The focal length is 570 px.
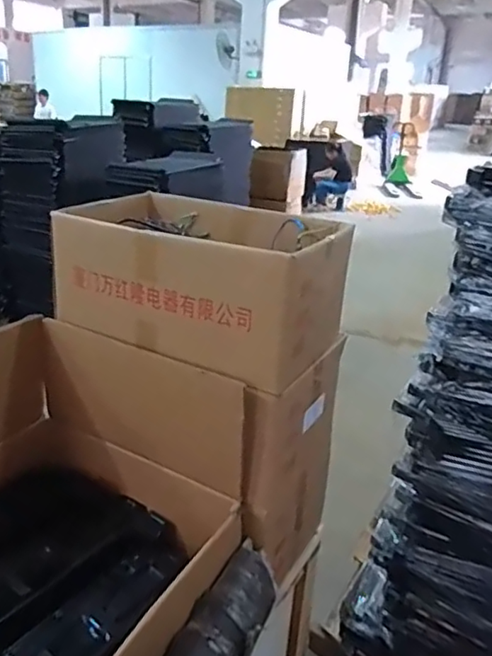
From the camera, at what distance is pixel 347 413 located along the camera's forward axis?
2.91 meters

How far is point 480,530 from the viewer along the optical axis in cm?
152.6

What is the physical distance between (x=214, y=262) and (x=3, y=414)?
0.62 m

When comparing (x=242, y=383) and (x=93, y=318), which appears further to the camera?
(x=93, y=318)

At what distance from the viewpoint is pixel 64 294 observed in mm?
1205

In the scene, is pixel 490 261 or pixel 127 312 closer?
pixel 127 312

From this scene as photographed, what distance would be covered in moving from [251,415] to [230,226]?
20.39 inches

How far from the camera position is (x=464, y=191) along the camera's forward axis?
133.4 cm

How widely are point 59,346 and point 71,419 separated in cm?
17.8

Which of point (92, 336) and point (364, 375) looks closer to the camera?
point (92, 336)

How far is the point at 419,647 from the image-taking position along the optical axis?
175.0 centimetres

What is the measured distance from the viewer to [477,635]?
1706 mm

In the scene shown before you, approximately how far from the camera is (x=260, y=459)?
107.9 centimetres

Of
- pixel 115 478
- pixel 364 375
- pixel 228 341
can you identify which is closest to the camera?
pixel 228 341

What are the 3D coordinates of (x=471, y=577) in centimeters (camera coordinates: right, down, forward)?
(56.2, 62.4, 155.1)

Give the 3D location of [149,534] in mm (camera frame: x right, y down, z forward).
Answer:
(-207, 430, 1217)

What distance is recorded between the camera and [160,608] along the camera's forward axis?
89.9 cm

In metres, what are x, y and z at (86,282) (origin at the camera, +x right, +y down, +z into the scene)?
(-0.335, -0.097, 1.154)

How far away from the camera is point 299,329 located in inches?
42.07

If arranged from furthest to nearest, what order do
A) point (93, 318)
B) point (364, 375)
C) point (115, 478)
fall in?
point (364, 375)
point (115, 478)
point (93, 318)

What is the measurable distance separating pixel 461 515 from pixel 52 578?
1.01 metres

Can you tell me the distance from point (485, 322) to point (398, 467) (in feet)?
1.52

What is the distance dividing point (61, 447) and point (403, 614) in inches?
40.38
